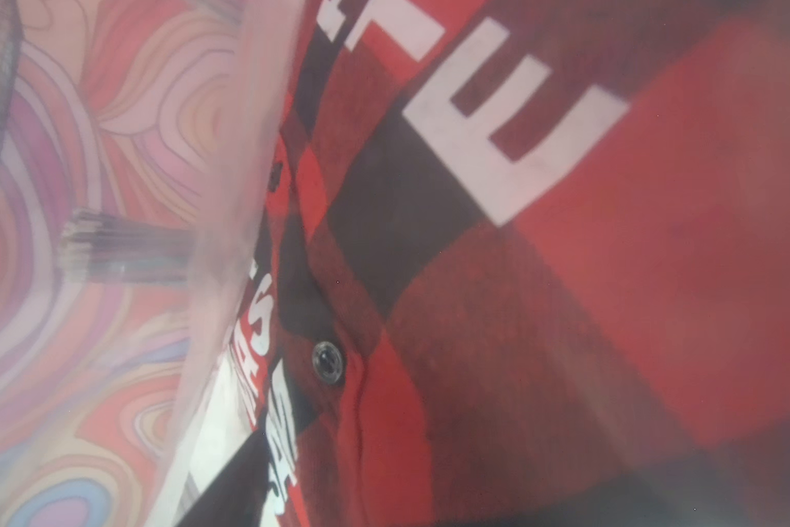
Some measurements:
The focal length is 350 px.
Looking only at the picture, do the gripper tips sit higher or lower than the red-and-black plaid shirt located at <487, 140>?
Lower.
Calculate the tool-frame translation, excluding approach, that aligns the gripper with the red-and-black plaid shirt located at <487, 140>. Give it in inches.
1.0 inches to the right and 2.9 inches up.
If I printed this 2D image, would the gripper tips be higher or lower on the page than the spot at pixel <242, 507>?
Higher.
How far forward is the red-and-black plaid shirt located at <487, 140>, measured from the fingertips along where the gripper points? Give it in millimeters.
20 millimeters.
